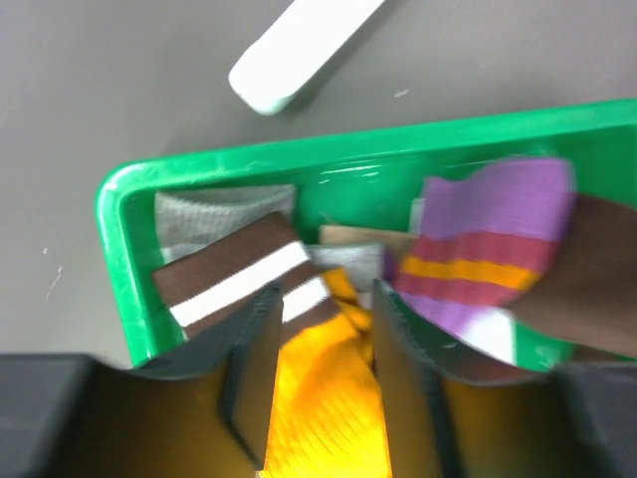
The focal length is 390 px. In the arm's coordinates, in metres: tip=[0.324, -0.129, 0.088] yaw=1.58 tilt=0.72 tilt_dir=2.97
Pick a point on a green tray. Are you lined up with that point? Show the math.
Green tray: pixel (354, 178)
Where the gripper would land if lowered straight down: (314, 267)
Gap right in the picture ≈ 0.026 m
Gap up in the picture ≈ 0.042 m
Picture right, in the arm's axes = (cos(yaw), sin(yaw)) = (cos(1.58), sin(1.58)) = (-0.009, 1.000)
Picture up, in the arm's axes = (-sin(yaw), cos(yaw)) = (-1.000, -0.009)
Move = gap right × picture right + gap up × picture up = 0.026 × (-0.009, 1.000) + 0.042 × (-1.000, -0.009) = (-0.042, 0.026) m
New position = tip + move = (0.324, -0.129) + (-0.042, 0.026) = (0.282, -0.103) m
Length of the move = √((-0.042)² + 0.026²) = 0.049 m
Lined up (within 0.02 m)? 0.049 ≥ 0.02, so no
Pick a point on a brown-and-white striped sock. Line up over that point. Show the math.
Brown-and-white striped sock: pixel (204, 286)
Where the gripper would land if lowered straight down: (314, 267)
Gap right in the picture ≈ -0.051 m
Gap up in the picture ≈ -0.006 m
Picture right, in the arm's axes = (cos(yaw), sin(yaw)) = (cos(1.58), sin(1.58)) = (-0.009, 1.000)
Picture up, in the arm's axes = (-sin(yaw), cos(yaw)) = (-1.000, -0.009)
Move = gap right × picture right + gap up × picture up = -0.051 × (-0.009, 1.000) + (-0.006) × (-1.000, -0.009) = (0.006, -0.051) m
New position = tip + move = (0.324, -0.129) + (0.006, -0.051) = (0.330, -0.180) m
Length of the move = √(0.006² + (-0.051)²) = 0.051 m
Lined up to begin with (within 0.02 m)? 0.051 ≥ 0.02, so no
